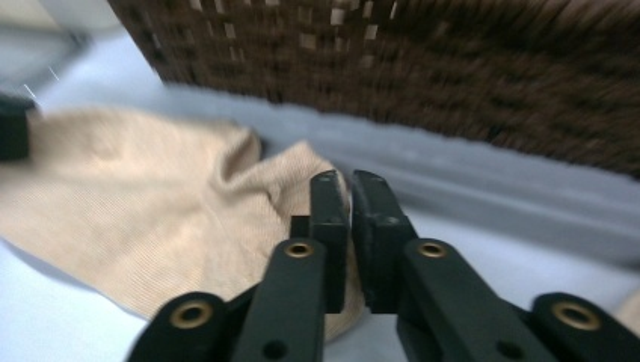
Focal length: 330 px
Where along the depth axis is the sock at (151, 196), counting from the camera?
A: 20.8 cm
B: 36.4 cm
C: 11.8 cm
C
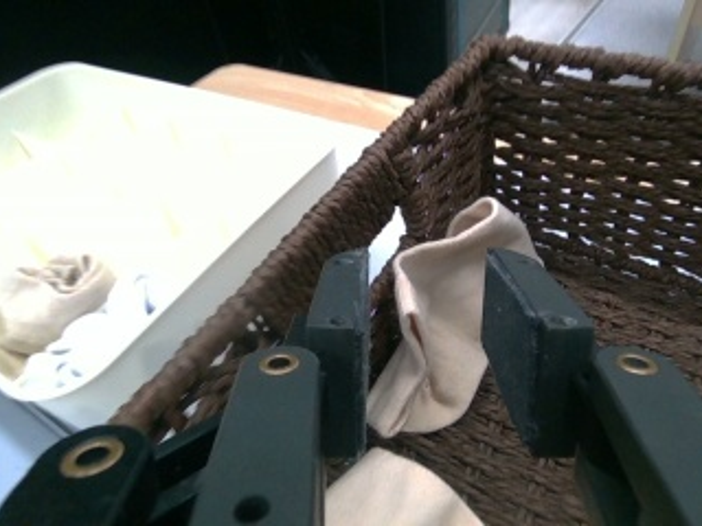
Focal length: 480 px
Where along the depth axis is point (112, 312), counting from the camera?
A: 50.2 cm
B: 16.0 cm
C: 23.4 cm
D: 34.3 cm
C
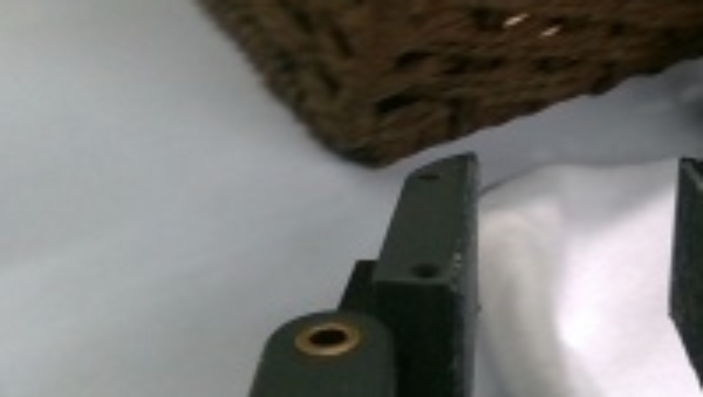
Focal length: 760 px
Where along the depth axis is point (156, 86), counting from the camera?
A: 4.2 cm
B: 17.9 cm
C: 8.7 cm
B
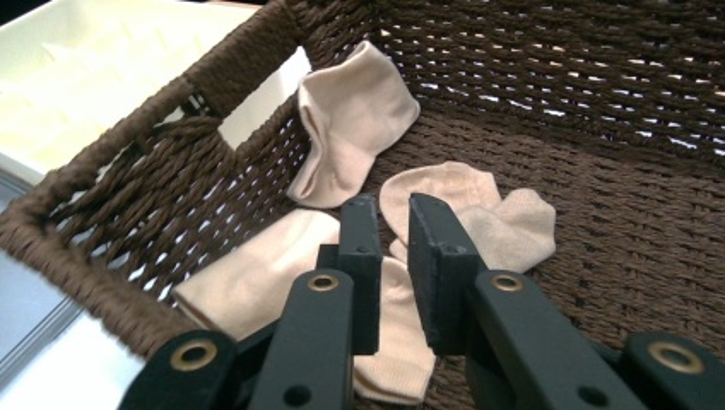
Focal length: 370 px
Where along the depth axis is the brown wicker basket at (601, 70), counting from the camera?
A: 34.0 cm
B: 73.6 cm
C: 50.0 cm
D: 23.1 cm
D
